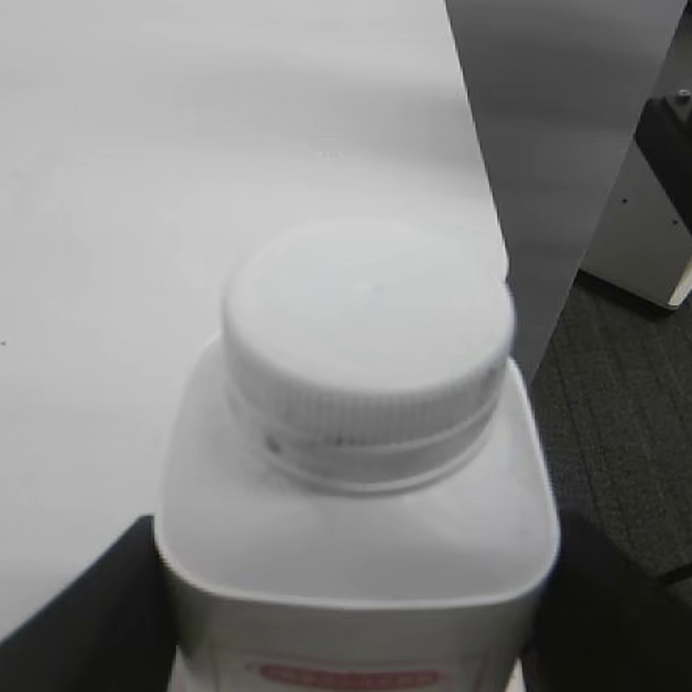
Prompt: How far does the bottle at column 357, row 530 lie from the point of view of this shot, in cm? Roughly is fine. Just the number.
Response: 10

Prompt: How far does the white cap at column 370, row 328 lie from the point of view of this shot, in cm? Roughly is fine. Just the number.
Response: 10

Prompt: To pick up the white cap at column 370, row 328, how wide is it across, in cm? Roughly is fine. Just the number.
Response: 4

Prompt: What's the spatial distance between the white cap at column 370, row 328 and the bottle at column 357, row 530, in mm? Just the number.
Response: 27

